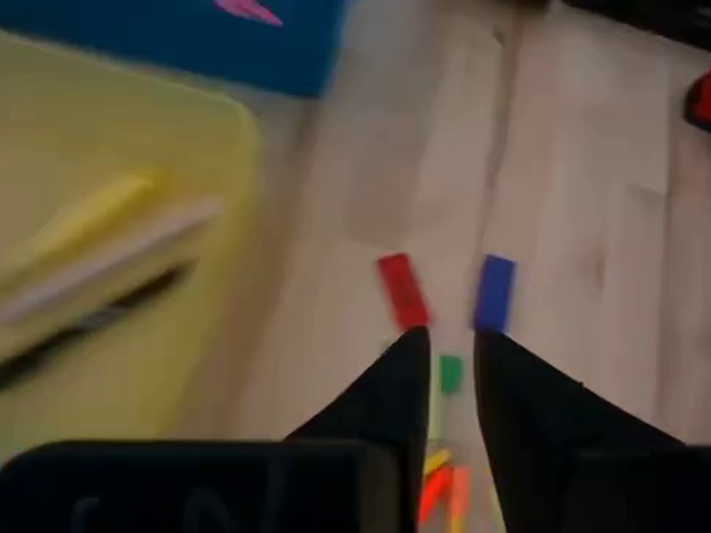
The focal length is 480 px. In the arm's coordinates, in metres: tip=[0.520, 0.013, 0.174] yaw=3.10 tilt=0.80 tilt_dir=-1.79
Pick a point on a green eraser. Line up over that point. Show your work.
Green eraser: at (451, 375)
Spot straight below the gripper: (381, 437)
Error right in the picture ≈ 0.040 m
Error up in the picture ≈ 0.035 m
Picture right, in the arm's axes = (cos(yaw), sin(yaw)) = (cos(3.10), sin(3.10)) = (-0.999, 0.042)
Picture up, in the arm's axes = (-sin(yaw), cos(yaw)) = (-0.042, -0.999)
Move = error right * picture right + error up * picture up = 0.040 * (-0.999, 0.042) + 0.035 * (-0.042, -0.999) = (-0.041, -0.033) m
Goal = tip + move = (0.520, 0.013) + (-0.041, -0.033) = (0.479, -0.020) m
Distance to move = sqrt((-0.041)^2 + (-0.033)^2) = 0.053 m
Lined up to begin with (within 0.02 m)? 0.053 >= 0.02, so no
